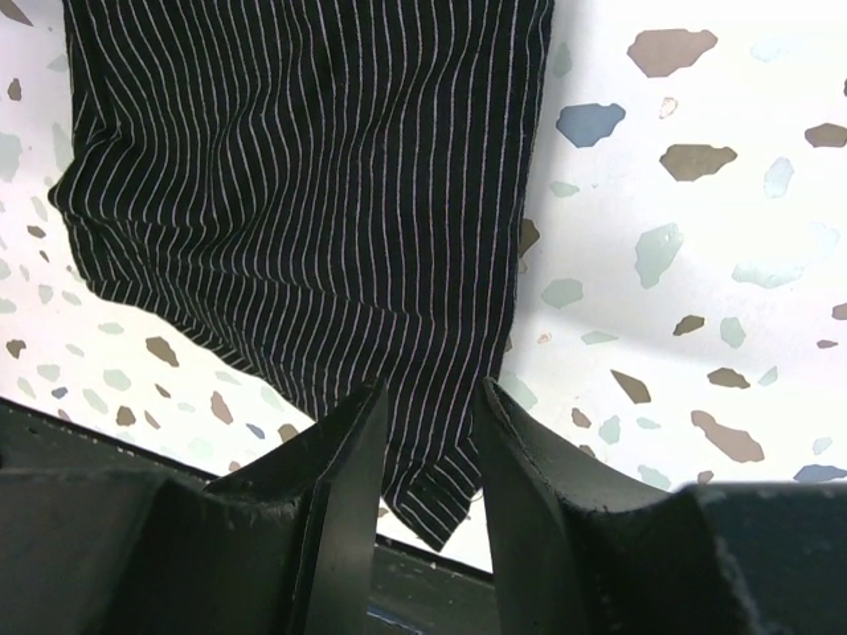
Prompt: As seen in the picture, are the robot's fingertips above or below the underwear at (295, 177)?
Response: The robot's fingertips appear below the underwear at (295, 177) in the picture.

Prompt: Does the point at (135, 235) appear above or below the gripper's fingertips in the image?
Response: The point at (135, 235) appears above the gripper's fingertips in the image.

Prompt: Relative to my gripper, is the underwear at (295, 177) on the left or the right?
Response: Left, judging by the image.

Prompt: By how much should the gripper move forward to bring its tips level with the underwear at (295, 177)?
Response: 6.9 centimetres more.

